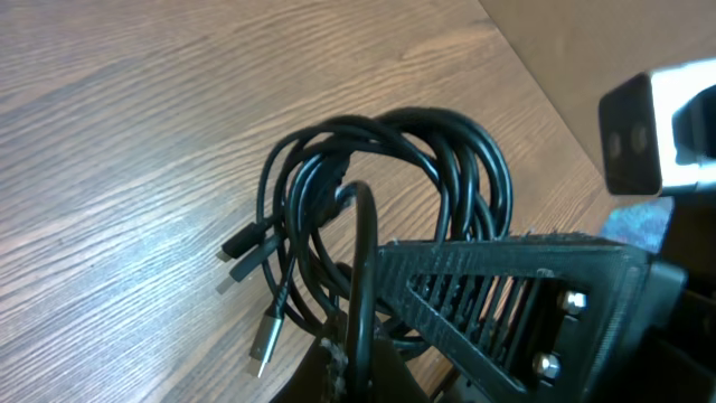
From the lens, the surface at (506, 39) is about 0.684 metres away.
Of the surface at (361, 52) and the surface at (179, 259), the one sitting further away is the surface at (361, 52).
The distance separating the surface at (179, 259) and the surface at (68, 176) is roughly 0.121 metres.
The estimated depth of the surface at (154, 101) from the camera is 0.376 metres.
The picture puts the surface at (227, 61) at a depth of 0.425 metres.
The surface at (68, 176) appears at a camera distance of 0.325 metres.
